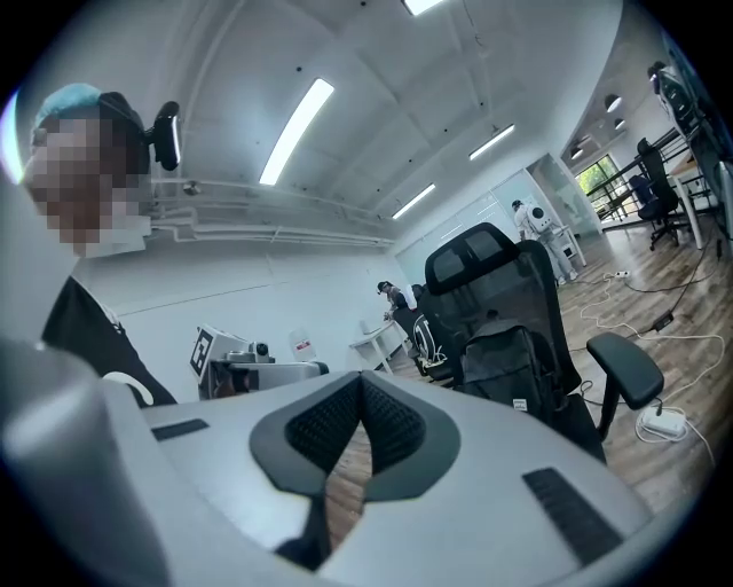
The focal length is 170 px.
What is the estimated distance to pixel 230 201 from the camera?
2.081 metres

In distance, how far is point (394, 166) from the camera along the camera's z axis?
11.420 ft

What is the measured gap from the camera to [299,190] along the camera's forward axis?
303.0cm

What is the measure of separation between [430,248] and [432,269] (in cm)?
442.5

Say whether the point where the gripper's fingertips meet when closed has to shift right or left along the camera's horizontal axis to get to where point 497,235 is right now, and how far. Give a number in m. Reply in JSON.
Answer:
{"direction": "right", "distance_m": 0.444}

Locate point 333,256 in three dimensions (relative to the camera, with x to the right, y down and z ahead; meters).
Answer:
(-0.720, -0.724, 3.720)

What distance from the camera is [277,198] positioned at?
8.972ft

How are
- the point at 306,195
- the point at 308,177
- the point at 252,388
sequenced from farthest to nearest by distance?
the point at 308,177
the point at 306,195
the point at 252,388

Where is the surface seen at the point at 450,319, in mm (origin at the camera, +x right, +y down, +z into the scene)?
(346, 124, 670)

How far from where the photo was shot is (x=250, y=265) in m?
2.382

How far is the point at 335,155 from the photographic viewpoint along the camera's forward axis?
2623 millimetres

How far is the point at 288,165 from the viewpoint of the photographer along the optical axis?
2402mm

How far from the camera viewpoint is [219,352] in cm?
16.2

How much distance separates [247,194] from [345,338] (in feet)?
9.775

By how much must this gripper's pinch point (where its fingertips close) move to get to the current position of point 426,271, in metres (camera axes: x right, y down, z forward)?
(0.249, -0.126, 0.572)

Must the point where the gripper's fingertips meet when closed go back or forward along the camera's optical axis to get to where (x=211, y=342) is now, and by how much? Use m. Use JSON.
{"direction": "forward", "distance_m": 0.049}

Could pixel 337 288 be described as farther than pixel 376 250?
No

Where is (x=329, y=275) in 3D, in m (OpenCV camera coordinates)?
(-0.747, -0.270, 3.400)

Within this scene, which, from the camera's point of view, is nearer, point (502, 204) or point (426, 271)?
point (426, 271)

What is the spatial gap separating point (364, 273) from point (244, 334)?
2.888 metres

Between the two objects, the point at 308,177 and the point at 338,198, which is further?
the point at 338,198

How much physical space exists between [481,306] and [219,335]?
738mm

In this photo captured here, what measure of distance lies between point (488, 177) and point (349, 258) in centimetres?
417.0

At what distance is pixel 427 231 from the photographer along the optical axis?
4.688 metres

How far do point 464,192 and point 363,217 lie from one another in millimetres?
2801

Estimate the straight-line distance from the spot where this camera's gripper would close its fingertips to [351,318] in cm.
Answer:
323.9

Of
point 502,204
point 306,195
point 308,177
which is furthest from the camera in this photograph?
point 502,204
